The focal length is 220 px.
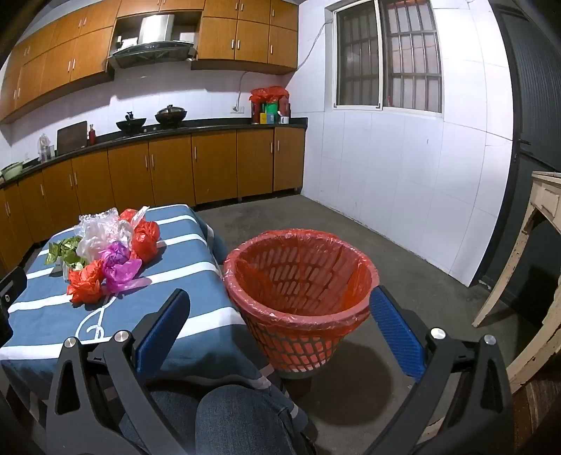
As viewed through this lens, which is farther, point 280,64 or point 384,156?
point 280,64

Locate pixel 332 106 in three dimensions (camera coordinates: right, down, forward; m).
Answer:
(0.489, -1.142, 1.763)

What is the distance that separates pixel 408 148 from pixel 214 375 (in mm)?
1524

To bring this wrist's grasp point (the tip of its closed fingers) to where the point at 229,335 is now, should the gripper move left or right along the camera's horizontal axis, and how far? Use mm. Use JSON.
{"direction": "left", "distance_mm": 69}

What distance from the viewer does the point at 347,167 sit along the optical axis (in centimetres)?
172.0

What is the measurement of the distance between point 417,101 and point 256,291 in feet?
5.53

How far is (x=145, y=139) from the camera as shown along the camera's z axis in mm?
1386

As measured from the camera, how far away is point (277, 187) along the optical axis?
220.1cm

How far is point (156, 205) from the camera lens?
5.431ft

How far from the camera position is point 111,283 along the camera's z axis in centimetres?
28.1

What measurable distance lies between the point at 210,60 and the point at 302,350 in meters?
2.26

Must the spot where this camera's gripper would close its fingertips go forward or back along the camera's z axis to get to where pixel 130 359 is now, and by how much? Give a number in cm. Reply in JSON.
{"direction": "back", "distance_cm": 7.5}

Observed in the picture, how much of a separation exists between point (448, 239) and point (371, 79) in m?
1.45

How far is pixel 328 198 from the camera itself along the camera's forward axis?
2018 mm

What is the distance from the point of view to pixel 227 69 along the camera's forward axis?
1837 mm

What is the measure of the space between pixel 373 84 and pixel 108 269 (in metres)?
2.08

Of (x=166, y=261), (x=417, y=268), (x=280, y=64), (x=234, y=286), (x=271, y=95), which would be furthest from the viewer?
(x=271, y=95)

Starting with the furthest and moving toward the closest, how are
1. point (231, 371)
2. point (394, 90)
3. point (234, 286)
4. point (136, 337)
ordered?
1. point (394, 90)
2. point (234, 286)
3. point (231, 371)
4. point (136, 337)

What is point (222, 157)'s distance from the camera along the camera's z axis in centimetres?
178.8

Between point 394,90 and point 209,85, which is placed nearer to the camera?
point 394,90

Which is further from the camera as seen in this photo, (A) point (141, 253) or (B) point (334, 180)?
(B) point (334, 180)

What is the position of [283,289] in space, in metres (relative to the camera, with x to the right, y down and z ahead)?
(0.007, 0.156, 0.538)

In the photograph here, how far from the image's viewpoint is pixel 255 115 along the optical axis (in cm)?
216.9

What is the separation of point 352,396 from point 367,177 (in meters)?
1.47

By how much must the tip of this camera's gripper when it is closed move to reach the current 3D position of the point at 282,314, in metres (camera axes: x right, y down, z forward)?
(0.001, 0.082, 0.151)

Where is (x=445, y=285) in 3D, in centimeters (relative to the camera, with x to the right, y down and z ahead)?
(100.1, 34.5, 99.4)

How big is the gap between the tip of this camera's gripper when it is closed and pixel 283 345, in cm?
22.8
